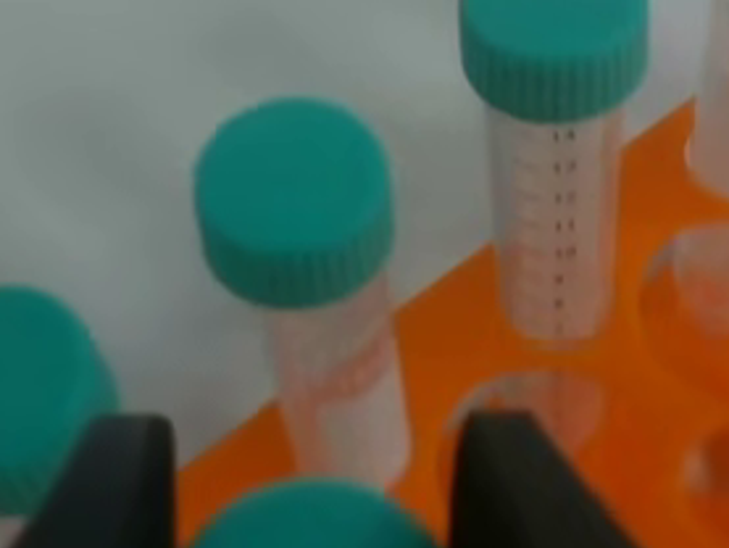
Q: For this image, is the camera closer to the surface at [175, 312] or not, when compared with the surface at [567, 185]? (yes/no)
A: no
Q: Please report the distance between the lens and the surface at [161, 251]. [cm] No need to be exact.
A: ~30 cm
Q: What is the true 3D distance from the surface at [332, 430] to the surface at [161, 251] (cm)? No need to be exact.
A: ~11 cm
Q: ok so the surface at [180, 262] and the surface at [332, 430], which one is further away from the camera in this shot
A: the surface at [180, 262]
